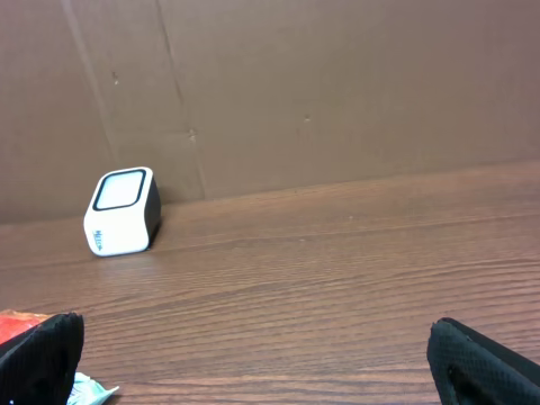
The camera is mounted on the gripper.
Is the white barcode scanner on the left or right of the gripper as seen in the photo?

left

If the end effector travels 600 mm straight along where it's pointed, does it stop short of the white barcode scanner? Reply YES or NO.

NO

